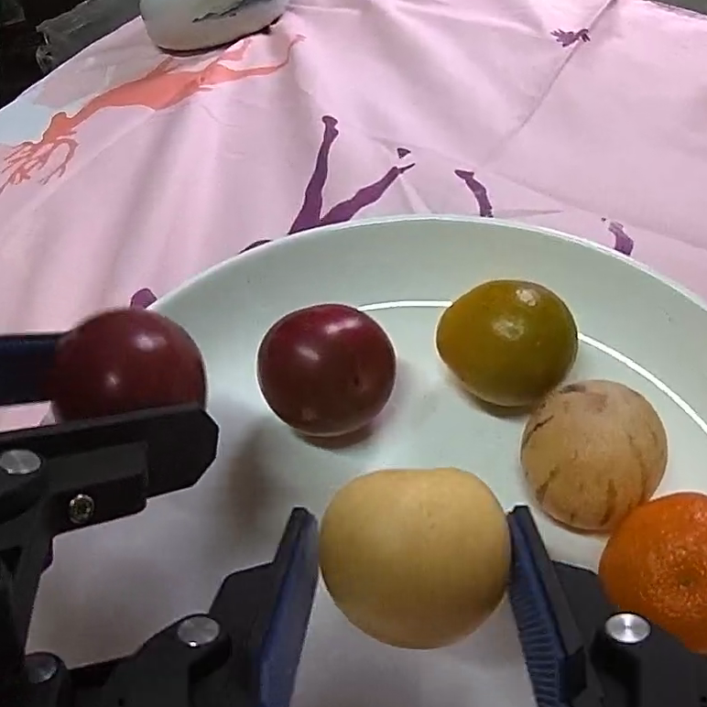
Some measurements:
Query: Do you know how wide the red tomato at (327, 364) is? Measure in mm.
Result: 40 mm
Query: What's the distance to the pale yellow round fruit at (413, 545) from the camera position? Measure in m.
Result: 0.099 m
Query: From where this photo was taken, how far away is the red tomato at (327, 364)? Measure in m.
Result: 0.154 m
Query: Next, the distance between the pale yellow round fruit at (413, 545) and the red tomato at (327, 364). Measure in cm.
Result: 6.9 cm
